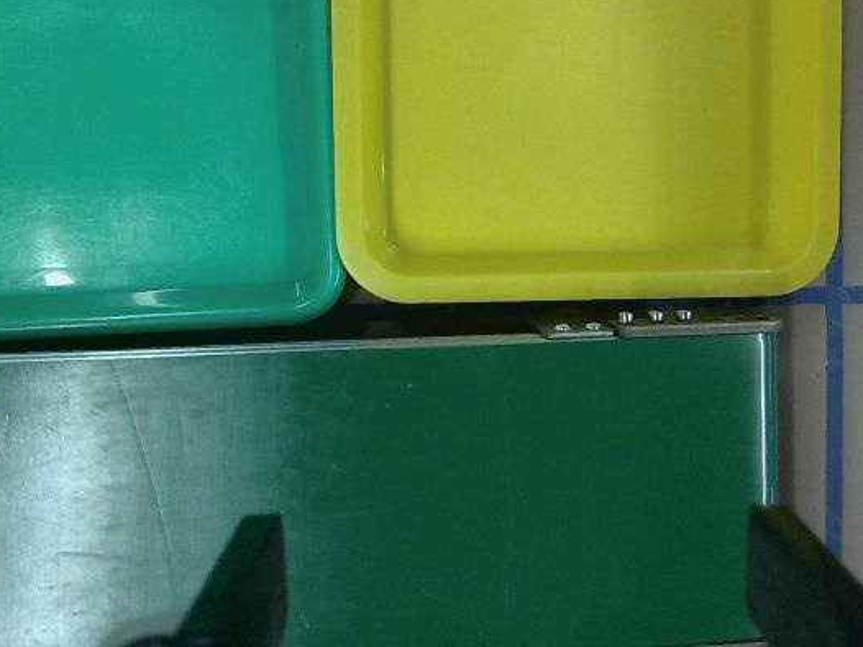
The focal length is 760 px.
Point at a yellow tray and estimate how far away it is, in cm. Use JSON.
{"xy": [583, 73], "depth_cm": 42.0}
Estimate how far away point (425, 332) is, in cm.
42.4
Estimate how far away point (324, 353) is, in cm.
35.4
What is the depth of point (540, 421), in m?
0.36
